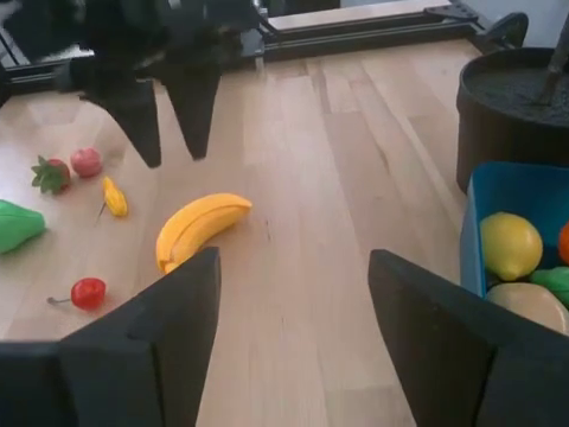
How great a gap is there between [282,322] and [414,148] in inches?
9.47

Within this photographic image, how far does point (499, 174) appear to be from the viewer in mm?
288

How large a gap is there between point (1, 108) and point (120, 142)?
0.869ft

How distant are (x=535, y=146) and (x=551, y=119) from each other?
0.030 meters

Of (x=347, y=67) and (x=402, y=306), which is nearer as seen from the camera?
(x=402, y=306)

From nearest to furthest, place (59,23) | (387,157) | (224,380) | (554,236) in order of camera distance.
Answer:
(59,23) < (224,380) < (554,236) < (387,157)

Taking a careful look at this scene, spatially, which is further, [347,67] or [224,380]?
[347,67]

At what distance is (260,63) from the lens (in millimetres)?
576

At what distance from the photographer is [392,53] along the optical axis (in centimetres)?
57.6

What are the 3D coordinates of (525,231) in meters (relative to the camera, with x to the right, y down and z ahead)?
(0.163, 0.012, 0.270)

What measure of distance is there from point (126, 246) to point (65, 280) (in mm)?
57

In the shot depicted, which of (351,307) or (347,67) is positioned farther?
(347,67)

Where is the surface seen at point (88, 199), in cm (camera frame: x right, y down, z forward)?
(-20.7, -1.4, 39.0)

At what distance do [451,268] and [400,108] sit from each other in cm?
23.7

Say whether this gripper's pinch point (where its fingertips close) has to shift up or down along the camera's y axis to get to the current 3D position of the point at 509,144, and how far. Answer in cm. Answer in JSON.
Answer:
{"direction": "up", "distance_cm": 6.7}

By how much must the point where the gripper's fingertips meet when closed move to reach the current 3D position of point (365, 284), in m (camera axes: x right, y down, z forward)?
(0.058, 0.036, 0.188)

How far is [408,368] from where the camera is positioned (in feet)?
0.287

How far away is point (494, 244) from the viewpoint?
270 millimetres

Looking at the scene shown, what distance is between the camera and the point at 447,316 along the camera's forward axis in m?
0.073

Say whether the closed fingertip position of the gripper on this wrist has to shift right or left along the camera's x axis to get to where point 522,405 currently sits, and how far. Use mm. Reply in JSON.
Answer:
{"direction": "right", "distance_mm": 31}

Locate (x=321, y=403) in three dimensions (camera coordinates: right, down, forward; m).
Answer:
(0.022, 0.117, 0.237)

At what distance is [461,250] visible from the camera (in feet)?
0.980

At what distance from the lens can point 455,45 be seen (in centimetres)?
57.6

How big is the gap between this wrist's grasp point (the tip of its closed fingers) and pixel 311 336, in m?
0.174

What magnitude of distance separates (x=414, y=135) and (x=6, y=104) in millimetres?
600

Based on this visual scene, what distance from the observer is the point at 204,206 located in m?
0.323

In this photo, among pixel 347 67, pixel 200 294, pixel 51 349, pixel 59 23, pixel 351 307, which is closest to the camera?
pixel 51 349
